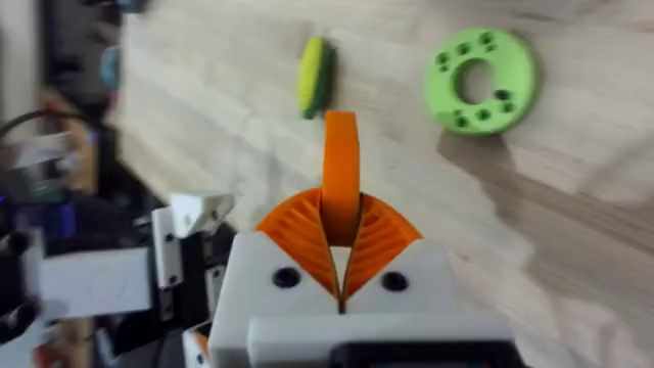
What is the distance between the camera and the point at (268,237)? Approx. 16.2 cm.
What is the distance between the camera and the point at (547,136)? Approx. 29.2 cm.
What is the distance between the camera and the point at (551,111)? Approx. 29.0 cm.
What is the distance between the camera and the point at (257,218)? Approx. 55.5 cm.
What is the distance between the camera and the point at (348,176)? Approx. 18.2 cm.
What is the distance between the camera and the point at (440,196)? Approx. 35.6 cm.
